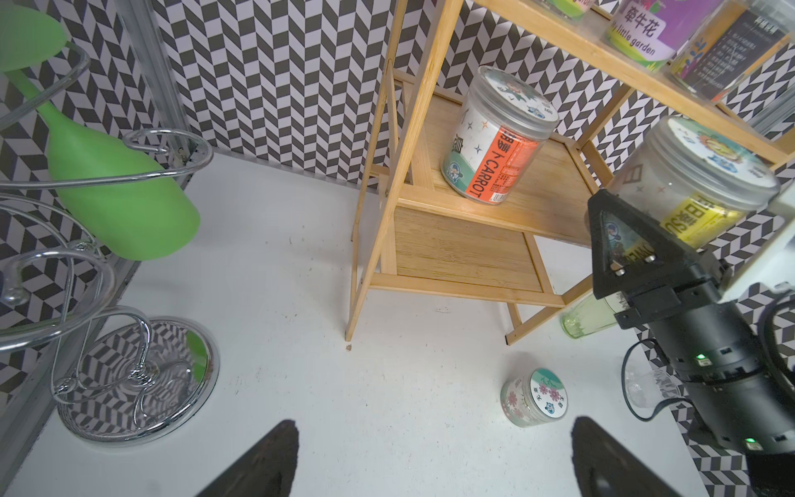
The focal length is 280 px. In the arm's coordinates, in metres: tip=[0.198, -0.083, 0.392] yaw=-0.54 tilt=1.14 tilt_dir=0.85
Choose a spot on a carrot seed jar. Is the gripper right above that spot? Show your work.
Carrot seed jar: pixel (509, 118)
Spot straight below the gripper: (322, 472)
Gap right in the picture ~ 0.068 m
Gap up in the picture ~ 0.207 m
Picture right, in the arm's axes = (cos(yaw), sin(yaw)) = (cos(-0.54), sin(-0.54)) = (0.858, -0.514)
Picture up, in the arm's axes = (-sin(yaw), cos(yaw)) = (0.514, 0.858)
Move = gap right * picture right + gap up * picture up = 0.068 * (0.858, -0.514) + 0.207 * (0.514, 0.858) = (0.165, 0.143) m
New position = tip + move = (0.198, -0.083) + (0.165, 0.143) = (0.363, 0.060) m
Distance to move = sqrt(0.165**2 + 0.143**2) = 0.218 m
Lined up (within 0.02 m)? 0.218 >= 0.02, so no
